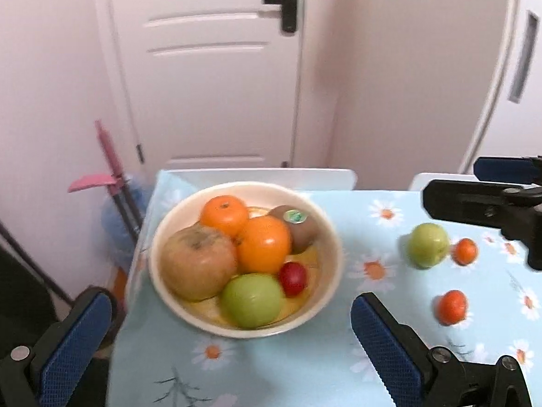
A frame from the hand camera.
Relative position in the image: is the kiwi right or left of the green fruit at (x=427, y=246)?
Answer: left
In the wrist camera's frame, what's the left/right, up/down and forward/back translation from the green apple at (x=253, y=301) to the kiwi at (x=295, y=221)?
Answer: right 5.0 centimeters; up 6.4 centimeters; forward 7.1 centimeters
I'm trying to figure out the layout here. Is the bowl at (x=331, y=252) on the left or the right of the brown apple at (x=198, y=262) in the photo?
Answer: right
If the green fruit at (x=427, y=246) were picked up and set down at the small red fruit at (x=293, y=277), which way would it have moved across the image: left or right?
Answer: left
